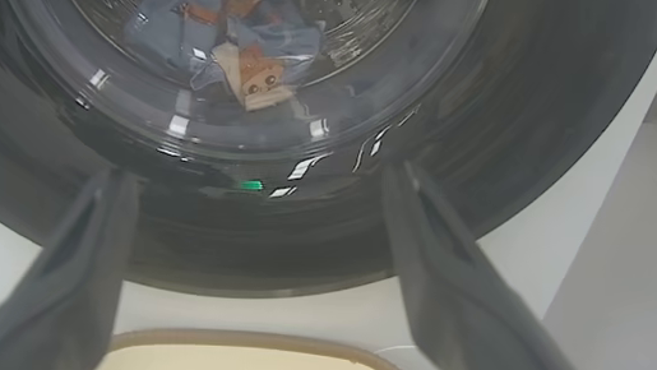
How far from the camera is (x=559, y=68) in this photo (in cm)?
37.4

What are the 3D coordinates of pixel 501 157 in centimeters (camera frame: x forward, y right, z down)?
(40.7, 11.2, -1.8)

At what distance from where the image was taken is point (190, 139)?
428mm

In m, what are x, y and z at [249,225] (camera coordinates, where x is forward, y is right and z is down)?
(0.420, -0.052, 0.028)

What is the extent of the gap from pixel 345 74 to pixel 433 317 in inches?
14.58

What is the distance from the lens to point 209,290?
1.458 ft

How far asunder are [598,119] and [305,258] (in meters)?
0.21

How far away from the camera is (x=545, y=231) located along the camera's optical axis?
50.6cm

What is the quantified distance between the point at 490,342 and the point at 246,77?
0.40m

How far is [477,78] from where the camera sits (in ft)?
1.26

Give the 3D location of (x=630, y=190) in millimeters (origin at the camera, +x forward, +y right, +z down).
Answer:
(1150, 541, 9)

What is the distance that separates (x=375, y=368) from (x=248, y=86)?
0.26 metres

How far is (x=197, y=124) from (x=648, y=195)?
0.97 m

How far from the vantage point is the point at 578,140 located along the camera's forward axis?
0.40m

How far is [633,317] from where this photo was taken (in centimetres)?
87.4

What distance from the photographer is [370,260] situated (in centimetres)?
43.6

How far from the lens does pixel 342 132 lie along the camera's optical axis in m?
0.43
